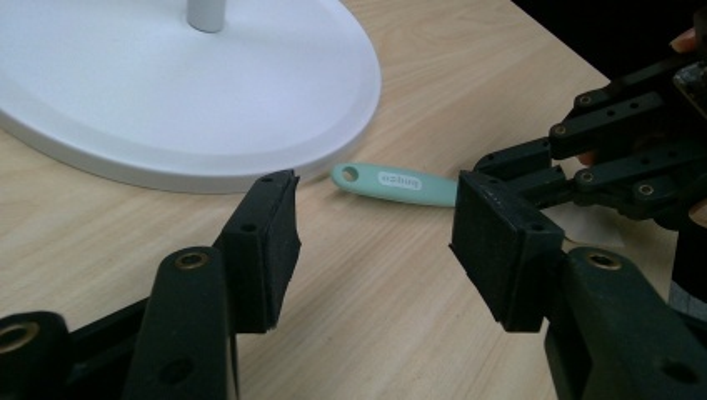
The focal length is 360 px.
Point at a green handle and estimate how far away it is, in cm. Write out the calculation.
Pixel: (401, 185)
Endpoints: (391, 198), (396, 169)
Size in pixels = sqrt((396 - 391)**2 + (198 - 169)**2) = 29 px
Actual size ~ 1.5 cm
Depth = focal length * actual size / size in pixels = 360 * 1.5 / 29 = 18.6 cm
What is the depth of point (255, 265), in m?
0.076
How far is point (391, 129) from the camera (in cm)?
22.2
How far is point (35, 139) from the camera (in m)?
0.133
